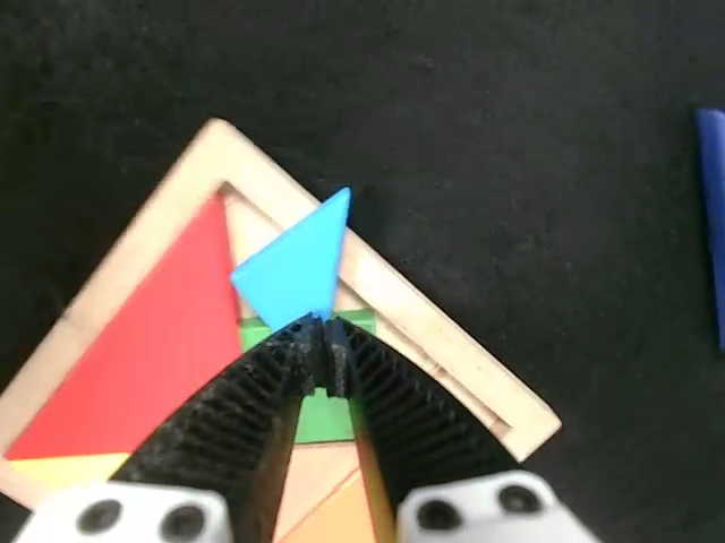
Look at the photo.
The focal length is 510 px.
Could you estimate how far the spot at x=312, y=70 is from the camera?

About 12.5cm.

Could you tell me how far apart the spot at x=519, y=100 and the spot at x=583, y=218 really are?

I get 3.7cm.

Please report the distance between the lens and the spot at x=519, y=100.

The spot at x=519, y=100 sits about 13.0cm away.

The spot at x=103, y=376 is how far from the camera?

13.7cm, roughly.

